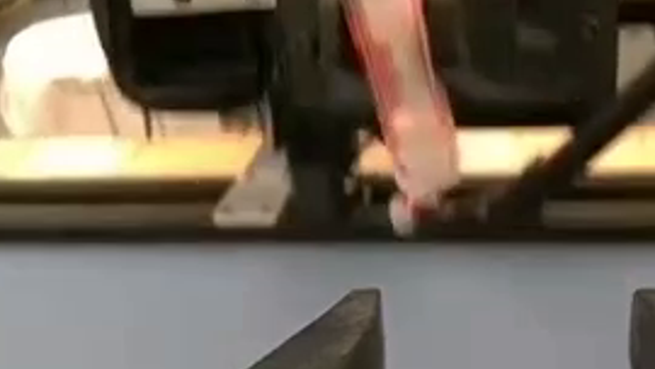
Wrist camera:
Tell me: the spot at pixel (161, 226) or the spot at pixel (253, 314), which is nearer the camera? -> the spot at pixel (253, 314)
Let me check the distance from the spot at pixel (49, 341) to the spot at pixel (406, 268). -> around 24.2 centimeters
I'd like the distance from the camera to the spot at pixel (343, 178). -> around 58.9 centimeters
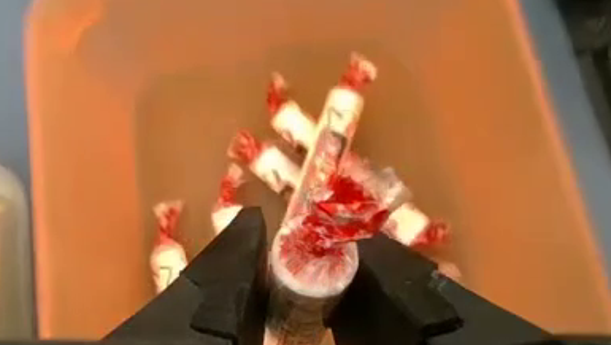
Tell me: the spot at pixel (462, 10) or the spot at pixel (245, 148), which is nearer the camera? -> the spot at pixel (462, 10)
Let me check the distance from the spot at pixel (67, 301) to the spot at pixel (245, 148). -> around 8.3 centimeters
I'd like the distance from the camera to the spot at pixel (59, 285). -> around 12.3 centimeters
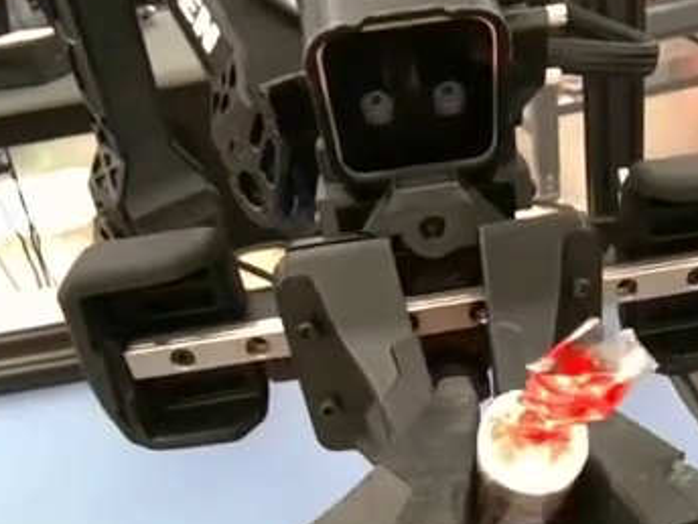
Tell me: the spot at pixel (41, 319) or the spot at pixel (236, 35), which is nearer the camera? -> the spot at pixel (236, 35)
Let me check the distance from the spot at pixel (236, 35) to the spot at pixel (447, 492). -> around 25.1 centimeters
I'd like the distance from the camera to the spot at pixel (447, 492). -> around 6.6 centimeters
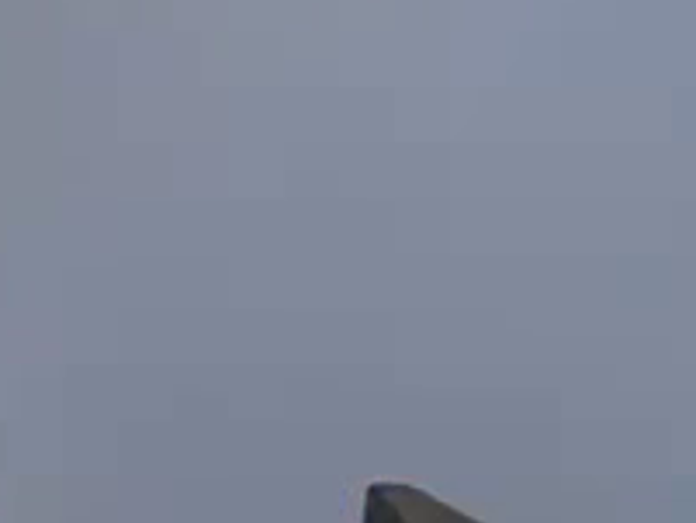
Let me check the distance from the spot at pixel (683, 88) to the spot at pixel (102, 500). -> around 12.6 centimeters
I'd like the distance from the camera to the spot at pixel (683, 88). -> around 21.5 centimeters
